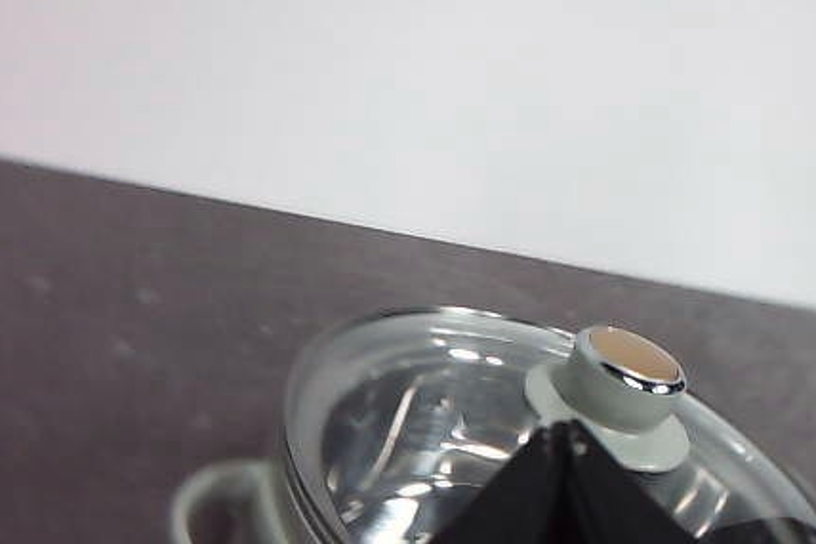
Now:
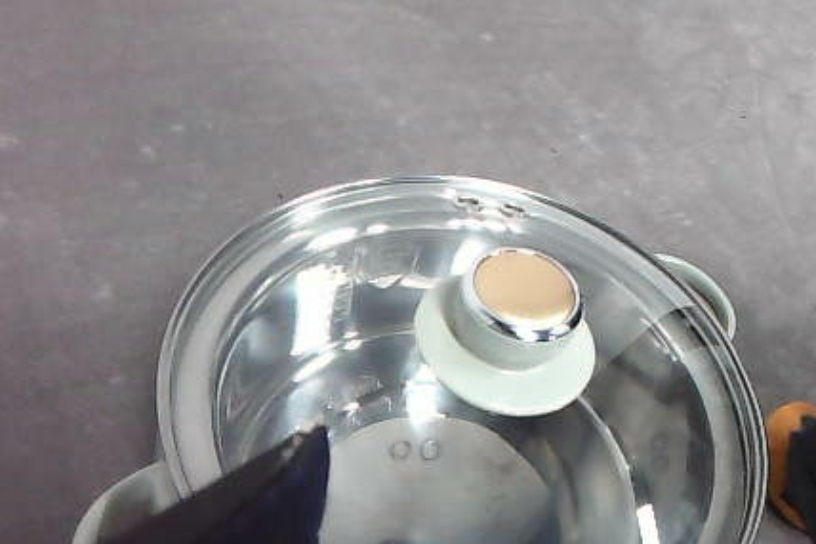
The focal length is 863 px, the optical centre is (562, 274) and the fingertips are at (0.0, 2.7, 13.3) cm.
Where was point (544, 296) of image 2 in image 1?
[649, 363]
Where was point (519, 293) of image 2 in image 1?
[625, 354]
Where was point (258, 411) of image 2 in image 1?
[355, 504]
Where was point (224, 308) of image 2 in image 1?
[342, 371]
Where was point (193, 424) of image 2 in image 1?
[308, 440]
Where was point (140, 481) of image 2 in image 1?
[245, 481]
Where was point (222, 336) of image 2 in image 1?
[339, 392]
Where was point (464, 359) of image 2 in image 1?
[567, 412]
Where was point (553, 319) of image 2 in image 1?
[655, 380]
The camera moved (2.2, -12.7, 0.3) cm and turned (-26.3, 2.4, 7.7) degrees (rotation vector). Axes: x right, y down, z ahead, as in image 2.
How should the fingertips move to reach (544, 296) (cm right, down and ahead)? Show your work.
In image 1: (649, 363)
Lens distortion: small
With the camera's turn undone = (649, 363) rotated by (26.3, -2.4, -7.7) degrees = (600, -57)
Parallax in y = -57 - 296 = -353 px
Pixels from centre = -57 - 274 = -331 px
Depth = (focal length * move down - pixels from centre * move ahead) / parallax = (863 * (-12.7) - (-331) * 0.3) / (-353) = (-10960.1 - (-99.3)) / (-353) = -10860.8 / (-353) = 30.8 cm
Right of the camera = (x - centre x) * depth / focal length = (544 - 562) * 30.8 / 863 = -0.6 cm
Down from the camera = (y - centre y) * depth / focal length = (296 - 274) * 30.8 / 863 = 0.8 cm
From the fingertips = (right, down, depth) - fingertips = (-0.6, 0.8, 30.8) - (0.0, 2.7, 13.3) = (-0.6, -1.9, 17.5) cm
Would the fingertips close on that exact spot? no
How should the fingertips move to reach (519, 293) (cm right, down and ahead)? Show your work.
In image 1: (625, 354)
Lens distortion: small
With the camera's turn undone = (625, 354) rotated by (26.3, -2.4, -7.7) degrees = (574, -63)
Parallax in y = -63 - 293 = -356 px
Pixels from centre = -63 - 274 = -337 px
Depth = (focal length * move down - pixels from centre * move ahead) / parallax = (863 * (-12.7) - (-337) * 0.3) / (-356) = (-10960.1 - (-101.1)) / (-356) = -10859 / (-356) = 30.5 cm
Right of the camera = (x - centre x) * depth / focal length = (519 - 562) * 30.5 / 863 = -1.5 cm
Down from the camera = (y - centre y) * depth / focal length = (293 - 274) * 30.5 / 863 = 0.7 cm
From the fingertips = (right, down, depth) - fingertips = (-1.5, 0.7, 30.5) - (0.0, 2.7, 13.3) = (-1.5, -2.0, 17.2) cm
Would the fingertips close on that exact spot? no
